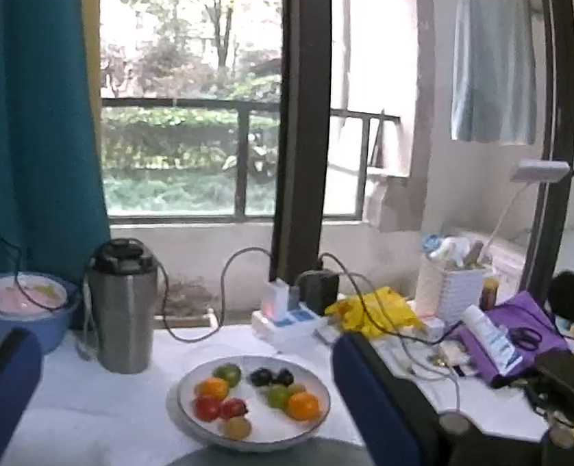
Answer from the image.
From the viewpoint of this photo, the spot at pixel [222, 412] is 17.2 inches away.
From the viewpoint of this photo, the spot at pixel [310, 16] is 25.3 inches away.
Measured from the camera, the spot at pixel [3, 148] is 20.0 inches away.
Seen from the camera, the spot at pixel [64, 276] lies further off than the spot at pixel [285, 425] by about 4.5 inches.
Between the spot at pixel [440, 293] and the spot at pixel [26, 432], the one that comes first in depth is the spot at pixel [26, 432].
